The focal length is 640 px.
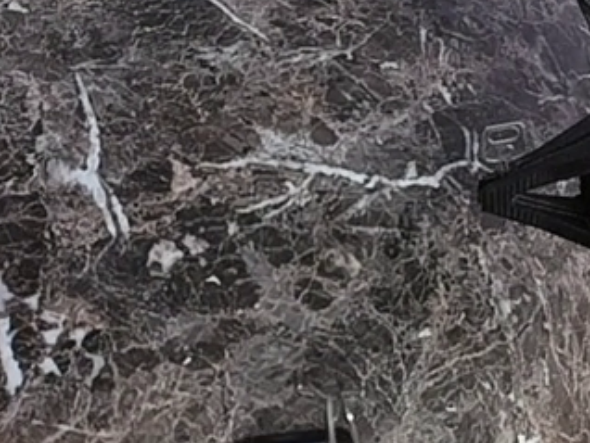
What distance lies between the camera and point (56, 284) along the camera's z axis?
217mm

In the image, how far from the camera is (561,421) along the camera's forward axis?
344 millimetres

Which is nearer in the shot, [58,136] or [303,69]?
[58,136]

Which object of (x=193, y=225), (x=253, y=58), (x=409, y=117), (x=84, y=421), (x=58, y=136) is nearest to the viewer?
(x=84, y=421)

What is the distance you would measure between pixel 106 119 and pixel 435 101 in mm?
211

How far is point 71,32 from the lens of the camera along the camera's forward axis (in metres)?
0.252

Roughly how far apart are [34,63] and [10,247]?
0.254ft

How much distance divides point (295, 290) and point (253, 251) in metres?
0.025

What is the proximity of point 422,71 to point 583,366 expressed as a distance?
0.710 ft

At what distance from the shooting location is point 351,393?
0.271 meters

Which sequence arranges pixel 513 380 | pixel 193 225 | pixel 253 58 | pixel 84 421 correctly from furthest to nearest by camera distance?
pixel 513 380
pixel 253 58
pixel 193 225
pixel 84 421

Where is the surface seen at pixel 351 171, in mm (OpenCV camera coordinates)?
(28, -25, 317)

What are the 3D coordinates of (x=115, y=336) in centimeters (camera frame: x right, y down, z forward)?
(-6.5, 4.2, 22.3)

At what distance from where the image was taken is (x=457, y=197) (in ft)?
1.173

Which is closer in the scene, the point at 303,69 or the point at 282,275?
the point at 282,275

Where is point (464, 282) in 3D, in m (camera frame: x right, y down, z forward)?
(0.091, 0.034, 0.337)

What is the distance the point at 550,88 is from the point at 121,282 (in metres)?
0.386

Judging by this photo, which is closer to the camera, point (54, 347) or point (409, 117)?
point (54, 347)

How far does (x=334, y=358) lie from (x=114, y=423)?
0.102 m

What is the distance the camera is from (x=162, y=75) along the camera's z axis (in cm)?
27.2

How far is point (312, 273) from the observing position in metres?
0.282

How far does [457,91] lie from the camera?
0.395 m

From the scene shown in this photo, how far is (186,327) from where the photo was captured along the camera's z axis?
240 millimetres
